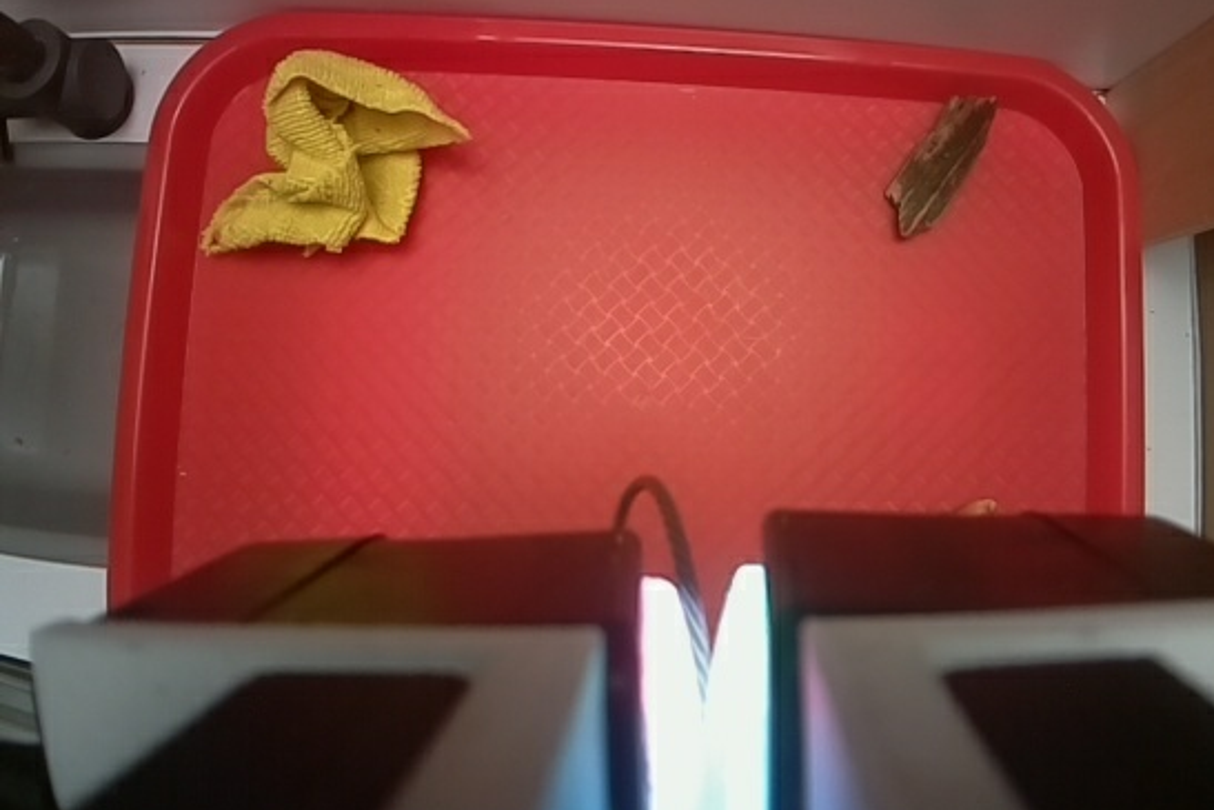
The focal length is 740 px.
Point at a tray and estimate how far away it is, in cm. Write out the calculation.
Location: (669, 285)
Edge pixels: (130, 307), (1142, 326)
Apparent span = √((1142 - 130)² + (326 - 307)²) = 1012 px
Actual span ≈ 42.0 cm
Depth = focal length · actual span / apparent span = 740 · 42.0 / 1012 = 30.7 cm
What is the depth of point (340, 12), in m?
0.304
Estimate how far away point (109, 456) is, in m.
0.293
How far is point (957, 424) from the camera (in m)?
0.310
